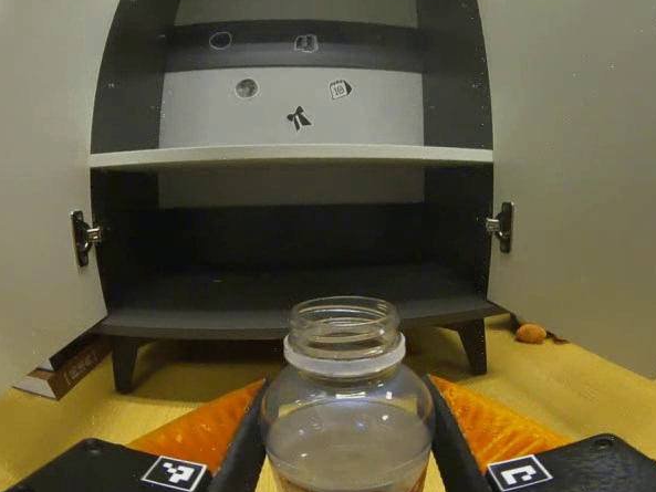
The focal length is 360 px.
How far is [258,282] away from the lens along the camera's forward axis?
481mm

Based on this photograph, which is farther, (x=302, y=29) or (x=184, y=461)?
(x=302, y=29)

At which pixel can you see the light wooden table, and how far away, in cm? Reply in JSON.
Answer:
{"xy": [593, 386], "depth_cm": 33.2}

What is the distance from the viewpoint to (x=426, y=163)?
370 millimetres

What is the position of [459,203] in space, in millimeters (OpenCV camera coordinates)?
(171, -61, 434)

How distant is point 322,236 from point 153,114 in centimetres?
36.4

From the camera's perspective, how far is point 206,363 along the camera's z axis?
45.9 cm

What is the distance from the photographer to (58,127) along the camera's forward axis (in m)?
0.226

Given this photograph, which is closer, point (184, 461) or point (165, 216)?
point (184, 461)

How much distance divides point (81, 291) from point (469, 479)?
344mm

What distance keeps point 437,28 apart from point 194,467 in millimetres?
638

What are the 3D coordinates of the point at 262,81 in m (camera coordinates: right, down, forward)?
(-0.114, -0.311, 0.527)

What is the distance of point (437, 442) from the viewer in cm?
10.6

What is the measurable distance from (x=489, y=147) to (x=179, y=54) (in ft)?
1.748

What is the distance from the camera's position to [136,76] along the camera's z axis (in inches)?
15.29

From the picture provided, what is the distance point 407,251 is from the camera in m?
0.599

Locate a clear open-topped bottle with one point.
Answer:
(349, 442)

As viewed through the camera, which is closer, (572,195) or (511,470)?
(511,470)

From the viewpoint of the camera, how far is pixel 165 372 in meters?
0.425
